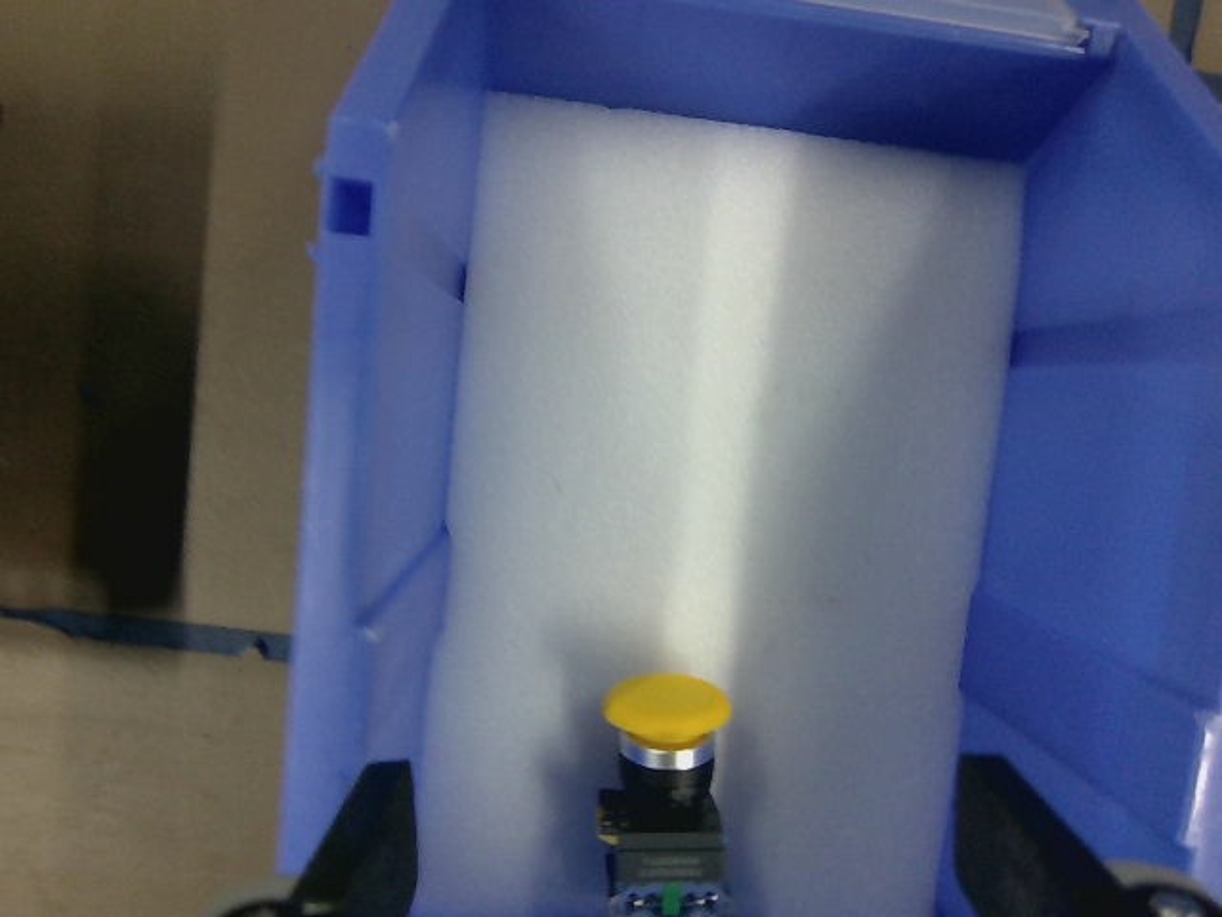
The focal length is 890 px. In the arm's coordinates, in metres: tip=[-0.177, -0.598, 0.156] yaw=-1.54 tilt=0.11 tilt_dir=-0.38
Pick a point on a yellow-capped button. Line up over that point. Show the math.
Yellow-capped button: at (669, 711)
Going straight down, the gripper lands at: (636, 633)
Error right in the image ≈ 0.008 m
Error up in the image ≈ -0.020 m
Image right, in the arm's axes = (cos(yaw), sin(yaw)) = (cos(-1.54), sin(-1.54)) = (0.031, -1.000)
Image up, in the arm's axes = (-sin(yaw), cos(yaw)) = (1.000, 0.031)
Move = error right × image right + error up × image up = 0.008 × (0.031, -1.000) + (-0.020) × (1.000, 0.031) = (-0.020, -0.009) m
Target = tip + move = (-0.177, -0.598) + (-0.020, -0.009) = (-0.197, -0.607) m
Distance to move = √((-0.020)² + (-0.009)²) = 0.022 m
Lined up before moving (within 0.02 m)? 0.022 ≥ 0.02, so no
